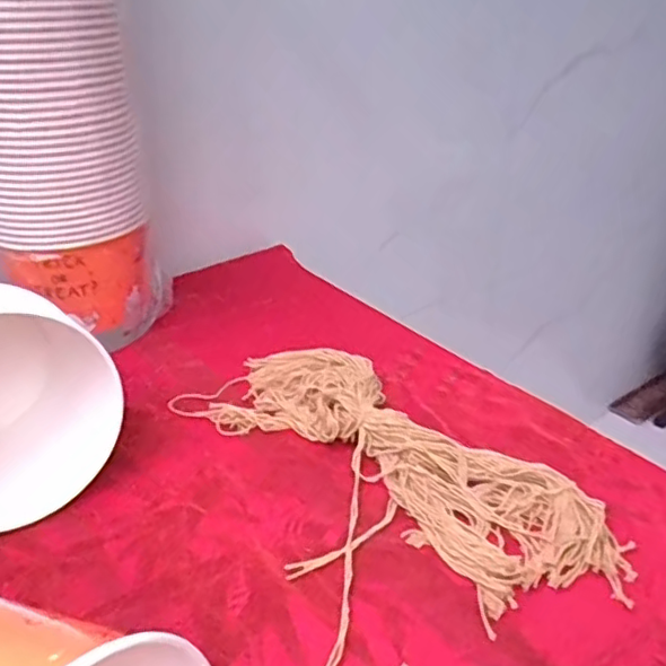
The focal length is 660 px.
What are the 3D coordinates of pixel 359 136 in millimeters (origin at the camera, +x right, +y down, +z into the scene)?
(72, -532, 1775)

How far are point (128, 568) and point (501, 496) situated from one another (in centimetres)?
28.1

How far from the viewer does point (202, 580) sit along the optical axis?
45.5cm

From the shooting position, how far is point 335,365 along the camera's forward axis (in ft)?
2.12

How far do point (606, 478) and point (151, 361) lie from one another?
0.46 metres

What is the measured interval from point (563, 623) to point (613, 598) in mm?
43

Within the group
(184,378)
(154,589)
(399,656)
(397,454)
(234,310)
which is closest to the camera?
(399,656)

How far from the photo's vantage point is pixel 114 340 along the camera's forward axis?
2.403 ft

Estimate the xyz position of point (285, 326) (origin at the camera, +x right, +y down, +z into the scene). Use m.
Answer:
(-0.058, -0.007, 0.793)

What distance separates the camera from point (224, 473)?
0.54 m

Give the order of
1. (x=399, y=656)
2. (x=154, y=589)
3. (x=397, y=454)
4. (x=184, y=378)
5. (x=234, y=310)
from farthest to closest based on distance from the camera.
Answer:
(x=234, y=310)
(x=184, y=378)
(x=397, y=454)
(x=154, y=589)
(x=399, y=656)

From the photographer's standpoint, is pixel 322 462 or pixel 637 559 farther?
pixel 322 462

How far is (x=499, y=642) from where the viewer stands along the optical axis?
0.41 meters

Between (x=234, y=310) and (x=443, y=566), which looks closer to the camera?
(x=443, y=566)

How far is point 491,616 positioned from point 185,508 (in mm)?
236

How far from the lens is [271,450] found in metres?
0.57

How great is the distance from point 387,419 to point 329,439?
0.05m

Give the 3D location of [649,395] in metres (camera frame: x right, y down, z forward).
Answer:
(0.911, 0.180, 1.891)

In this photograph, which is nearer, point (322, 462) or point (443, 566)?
point (443, 566)

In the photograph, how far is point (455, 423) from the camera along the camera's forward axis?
60.4cm

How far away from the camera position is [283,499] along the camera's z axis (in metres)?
0.52

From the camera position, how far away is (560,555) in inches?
17.86

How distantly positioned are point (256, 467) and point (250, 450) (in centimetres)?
2.2
